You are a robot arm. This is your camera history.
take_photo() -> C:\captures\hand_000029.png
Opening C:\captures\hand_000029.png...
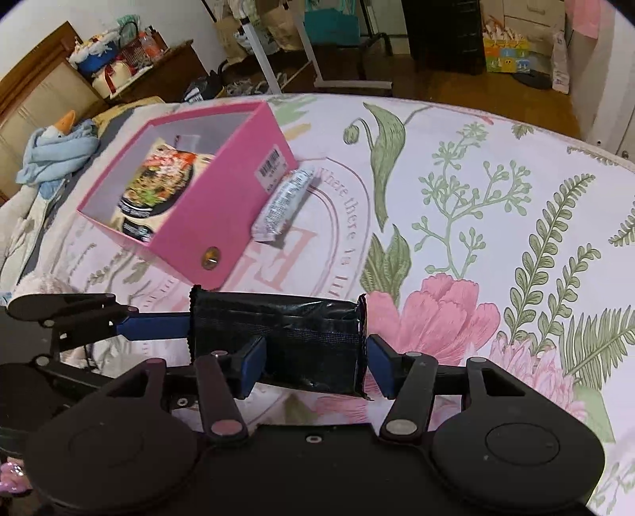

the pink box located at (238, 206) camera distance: 30.5 centimeters
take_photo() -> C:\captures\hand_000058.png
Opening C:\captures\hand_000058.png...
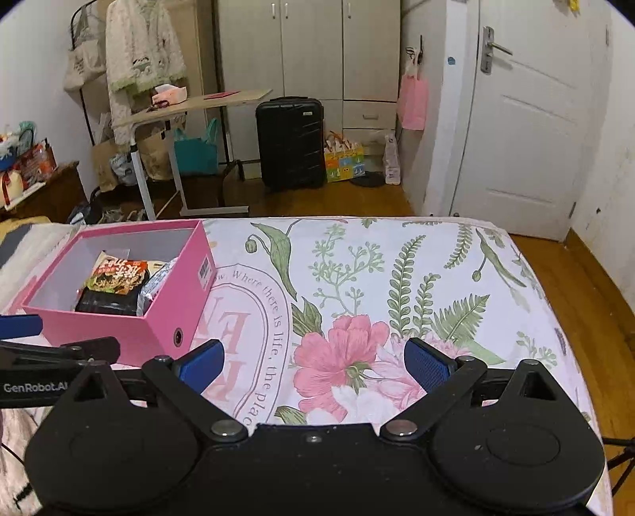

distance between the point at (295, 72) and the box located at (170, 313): 163.3 centimeters
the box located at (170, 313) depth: 33.5 centimeters
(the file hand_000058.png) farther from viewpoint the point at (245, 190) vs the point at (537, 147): The point at (245, 190)
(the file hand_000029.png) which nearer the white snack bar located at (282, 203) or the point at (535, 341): The point at (535, 341)
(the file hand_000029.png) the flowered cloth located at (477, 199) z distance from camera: 27.0 centimeters
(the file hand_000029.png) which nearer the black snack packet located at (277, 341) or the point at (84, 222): The black snack packet located at (277, 341)
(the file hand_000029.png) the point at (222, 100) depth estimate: 60.1 centimeters
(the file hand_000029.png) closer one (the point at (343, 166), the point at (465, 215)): The point at (465, 215)
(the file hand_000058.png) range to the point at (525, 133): 100.0 centimeters
